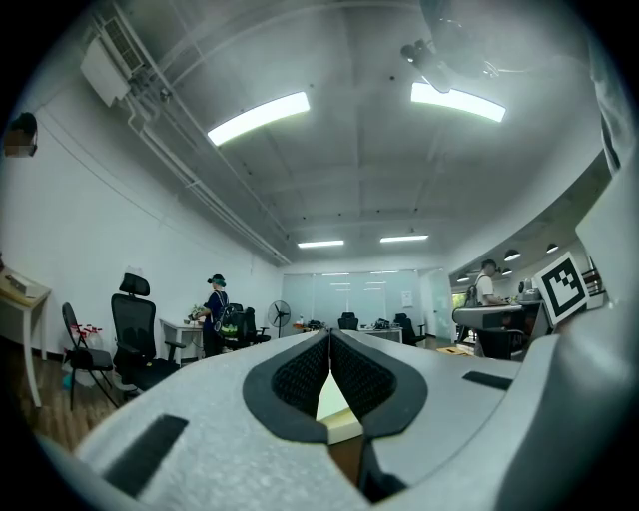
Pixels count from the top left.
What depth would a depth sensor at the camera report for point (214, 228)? 2.68 m.
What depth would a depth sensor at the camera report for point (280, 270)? 5.09 m.
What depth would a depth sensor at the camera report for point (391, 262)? 4.54 m.
